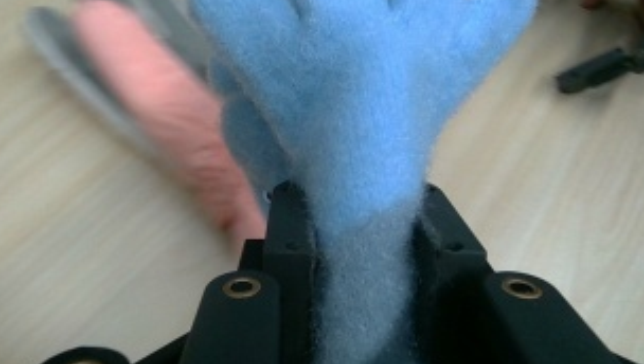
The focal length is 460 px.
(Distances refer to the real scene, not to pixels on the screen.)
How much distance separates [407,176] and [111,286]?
0.188 m

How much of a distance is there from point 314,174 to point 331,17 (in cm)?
3.0

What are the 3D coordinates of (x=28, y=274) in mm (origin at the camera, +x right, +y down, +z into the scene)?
(-143, 45, 220)

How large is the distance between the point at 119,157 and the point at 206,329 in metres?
0.217

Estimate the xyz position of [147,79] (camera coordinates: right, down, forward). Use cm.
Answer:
(-8.5, -5.0, 22.3)

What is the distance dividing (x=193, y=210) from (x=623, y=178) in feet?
0.875

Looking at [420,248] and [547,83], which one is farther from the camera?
[547,83]

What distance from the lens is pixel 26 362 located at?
20.3 centimetres

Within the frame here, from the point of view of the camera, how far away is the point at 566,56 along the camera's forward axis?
33.7cm

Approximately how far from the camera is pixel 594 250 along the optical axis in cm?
26.9

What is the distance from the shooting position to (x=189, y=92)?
0.228 metres

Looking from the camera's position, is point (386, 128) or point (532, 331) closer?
point (532, 331)

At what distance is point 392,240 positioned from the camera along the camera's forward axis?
0.281ft

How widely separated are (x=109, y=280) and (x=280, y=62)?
180mm

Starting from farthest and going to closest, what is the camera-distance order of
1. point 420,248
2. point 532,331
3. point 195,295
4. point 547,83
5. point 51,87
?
1. point 547,83
2. point 51,87
3. point 195,295
4. point 420,248
5. point 532,331

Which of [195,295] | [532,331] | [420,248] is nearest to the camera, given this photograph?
[532,331]

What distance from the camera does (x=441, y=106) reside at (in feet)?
0.318

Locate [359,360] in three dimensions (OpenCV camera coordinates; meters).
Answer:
(0.006, 0.032, 0.081)

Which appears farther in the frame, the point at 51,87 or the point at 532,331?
the point at 51,87

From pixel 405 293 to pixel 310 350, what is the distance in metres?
0.020

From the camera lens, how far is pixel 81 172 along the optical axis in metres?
0.245

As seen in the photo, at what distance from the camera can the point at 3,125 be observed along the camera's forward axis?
0.821 ft

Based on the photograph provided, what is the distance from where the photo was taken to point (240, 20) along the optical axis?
0.288 ft
